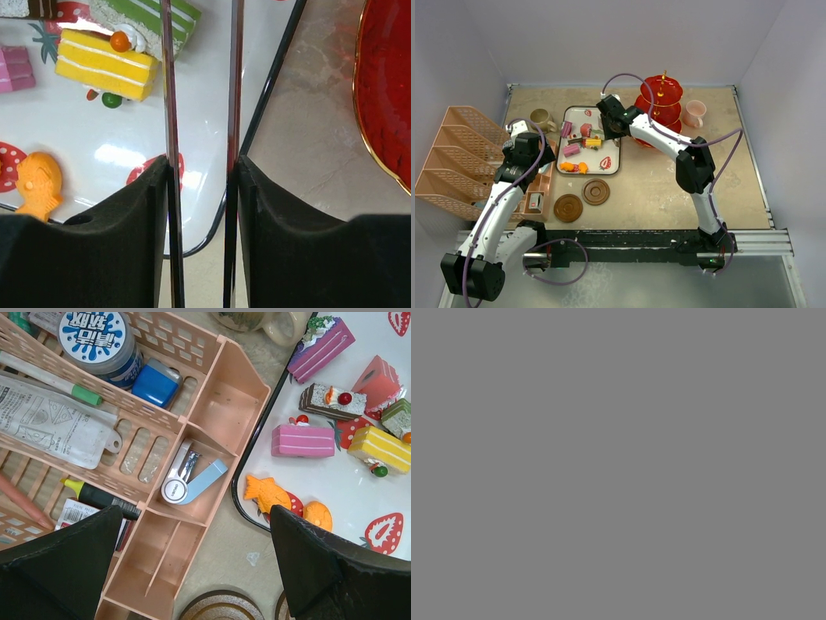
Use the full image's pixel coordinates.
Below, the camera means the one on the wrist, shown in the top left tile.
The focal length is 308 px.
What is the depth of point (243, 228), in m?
0.122
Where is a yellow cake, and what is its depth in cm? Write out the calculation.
Position in the image: (107, 63)
Endpoints: (58, 48), (152, 82)
Size in pixels = √((152 − 58)² + (82 − 48)²) = 100 px
True size ≈ 6.8 cm
Depth = focal length × true size ÷ size in pixels = 308 × 6.8 ÷ 100 = 20.9 cm
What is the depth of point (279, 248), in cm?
6.4
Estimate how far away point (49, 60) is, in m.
0.237
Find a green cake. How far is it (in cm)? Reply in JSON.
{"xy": [146, 8], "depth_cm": 18.9}
